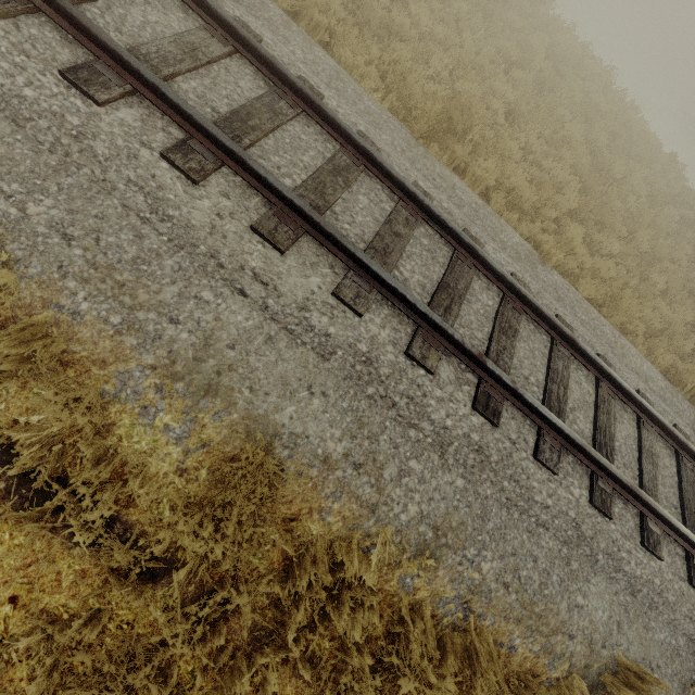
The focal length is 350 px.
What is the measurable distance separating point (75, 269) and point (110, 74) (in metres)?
1.95

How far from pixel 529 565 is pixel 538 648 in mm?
785

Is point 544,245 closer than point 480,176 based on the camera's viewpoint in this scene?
No

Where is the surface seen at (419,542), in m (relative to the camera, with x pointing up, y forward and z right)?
(-1.80, 3.21, 0.67)

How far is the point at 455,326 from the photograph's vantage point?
4219 mm

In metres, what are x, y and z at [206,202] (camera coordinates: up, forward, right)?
(1.34, 3.22, -1.30)

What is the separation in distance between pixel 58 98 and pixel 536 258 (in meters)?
6.63

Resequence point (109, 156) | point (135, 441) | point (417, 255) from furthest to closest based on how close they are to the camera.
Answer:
point (417, 255)
point (109, 156)
point (135, 441)

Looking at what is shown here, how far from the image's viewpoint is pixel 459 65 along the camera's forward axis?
319 inches

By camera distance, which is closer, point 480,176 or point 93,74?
point 93,74

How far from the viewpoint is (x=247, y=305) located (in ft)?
10.5

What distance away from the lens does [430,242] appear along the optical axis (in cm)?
459

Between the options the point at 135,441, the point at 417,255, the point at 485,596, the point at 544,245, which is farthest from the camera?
the point at 544,245

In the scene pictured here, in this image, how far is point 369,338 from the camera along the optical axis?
354cm

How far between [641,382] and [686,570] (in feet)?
9.35

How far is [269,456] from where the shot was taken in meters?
2.89

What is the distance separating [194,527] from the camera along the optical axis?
2.55m

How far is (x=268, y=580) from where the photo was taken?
2.82m

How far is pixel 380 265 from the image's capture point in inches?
154

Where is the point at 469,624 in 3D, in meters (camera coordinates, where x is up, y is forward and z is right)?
(-2.71, 3.39, 1.19)

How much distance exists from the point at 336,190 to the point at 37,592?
4.31 meters

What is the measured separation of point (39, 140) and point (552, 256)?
7044 millimetres
